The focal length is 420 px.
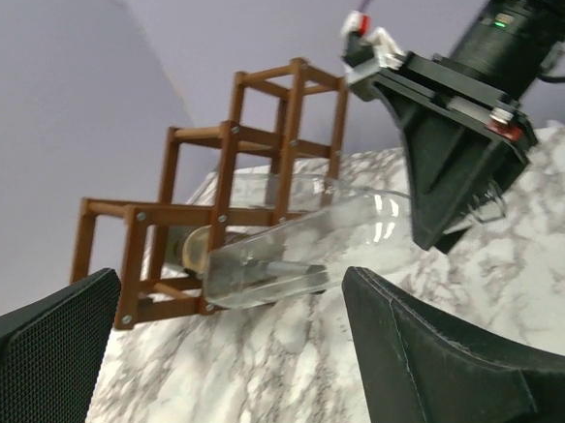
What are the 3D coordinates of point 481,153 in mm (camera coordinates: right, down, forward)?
(119, -35, 261)

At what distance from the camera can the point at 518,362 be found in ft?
0.229

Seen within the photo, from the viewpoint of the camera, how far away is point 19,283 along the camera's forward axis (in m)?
0.622

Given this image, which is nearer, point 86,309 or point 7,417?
point 7,417

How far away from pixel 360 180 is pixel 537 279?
0.324 metres

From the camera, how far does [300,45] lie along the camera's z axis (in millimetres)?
747

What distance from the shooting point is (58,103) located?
0.689 meters

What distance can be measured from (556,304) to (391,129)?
0.442 m

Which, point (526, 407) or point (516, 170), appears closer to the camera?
point (526, 407)

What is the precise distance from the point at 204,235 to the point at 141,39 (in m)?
0.527

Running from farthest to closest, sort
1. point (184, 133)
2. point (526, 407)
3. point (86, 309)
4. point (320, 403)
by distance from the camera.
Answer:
point (184, 133) > point (320, 403) > point (86, 309) > point (526, 407)

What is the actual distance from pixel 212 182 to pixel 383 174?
404 millimetres

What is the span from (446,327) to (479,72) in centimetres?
23.0

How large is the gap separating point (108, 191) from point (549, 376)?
0.800 m

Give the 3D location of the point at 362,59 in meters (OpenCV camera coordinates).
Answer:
(0.063, -0.121, 0.344)

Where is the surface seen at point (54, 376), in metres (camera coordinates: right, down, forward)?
(-0.055, 0.040, 0.096)

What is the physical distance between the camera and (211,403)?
474mm

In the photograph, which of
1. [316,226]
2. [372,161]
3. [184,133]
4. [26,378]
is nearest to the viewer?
[26,378]

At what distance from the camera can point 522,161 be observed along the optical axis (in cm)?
28.7

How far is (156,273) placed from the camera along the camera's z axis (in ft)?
1.759

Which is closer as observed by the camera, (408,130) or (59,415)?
(59,415)

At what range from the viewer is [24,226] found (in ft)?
2.078

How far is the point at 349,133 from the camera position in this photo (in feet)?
2.690
